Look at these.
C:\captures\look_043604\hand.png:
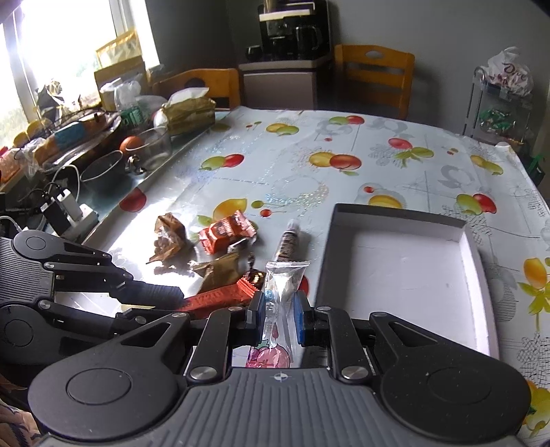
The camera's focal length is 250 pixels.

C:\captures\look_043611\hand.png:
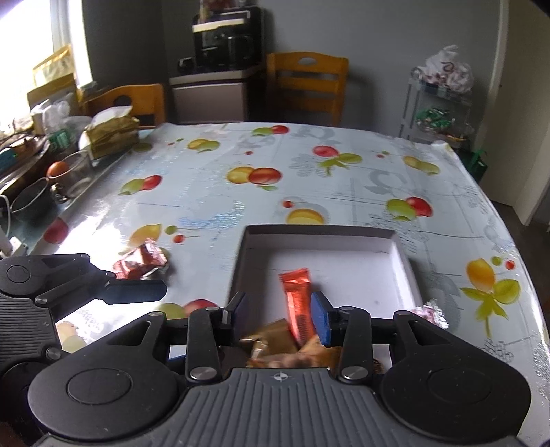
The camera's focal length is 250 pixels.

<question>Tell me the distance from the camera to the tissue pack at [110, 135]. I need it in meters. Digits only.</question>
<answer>0.519</answer>
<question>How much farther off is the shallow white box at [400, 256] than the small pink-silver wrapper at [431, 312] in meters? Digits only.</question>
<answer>0.074</answer>
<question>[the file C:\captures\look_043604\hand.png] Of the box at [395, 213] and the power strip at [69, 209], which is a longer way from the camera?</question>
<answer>power strip</answer>
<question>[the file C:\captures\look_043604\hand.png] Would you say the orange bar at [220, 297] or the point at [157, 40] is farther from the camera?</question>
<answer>point at [157, 40]</answer>
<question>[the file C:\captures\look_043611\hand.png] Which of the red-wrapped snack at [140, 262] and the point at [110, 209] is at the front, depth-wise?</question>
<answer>red-wrapped snack at [140, 262]</answer>
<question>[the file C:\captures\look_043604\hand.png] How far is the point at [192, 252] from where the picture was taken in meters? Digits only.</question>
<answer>0.351</answer>
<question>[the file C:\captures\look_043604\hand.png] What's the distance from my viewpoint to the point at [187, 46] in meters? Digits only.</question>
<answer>1.030</answer>
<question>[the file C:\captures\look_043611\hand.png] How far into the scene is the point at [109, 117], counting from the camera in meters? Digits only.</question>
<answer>0.511</answer>
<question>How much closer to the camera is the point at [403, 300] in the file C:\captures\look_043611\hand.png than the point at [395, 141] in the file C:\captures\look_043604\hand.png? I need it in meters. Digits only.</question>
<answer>0.246</answer>
